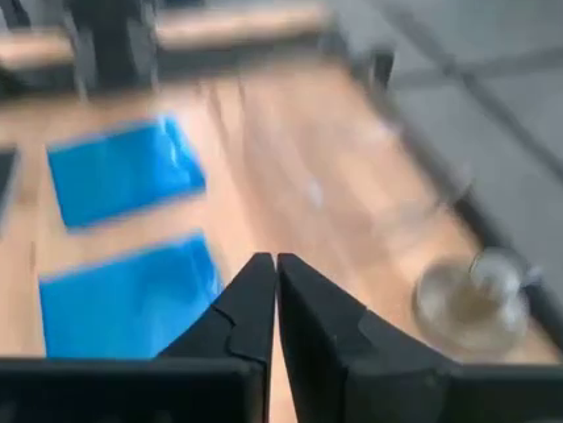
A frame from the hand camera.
**In this picture, how far from the camera is the spot at pixel (x=321, y=386)?**
0.067 m.

**In terms of distance to the camera, which is greater: the spot at pixel (x=418, y=87) or the spot at pixel (x=1, y=287)?**
The spot at pixel (x=418, y=87).

**Depth comparison between the spot at pixel (x=262, y=229) and the spot at pixel (x=88, y=301): which is farther?**
The spot at pixel (x=262, y=229).

**How far from the camera would you say the spot at pixel (x=36, y=243) is?**
0.441 m.

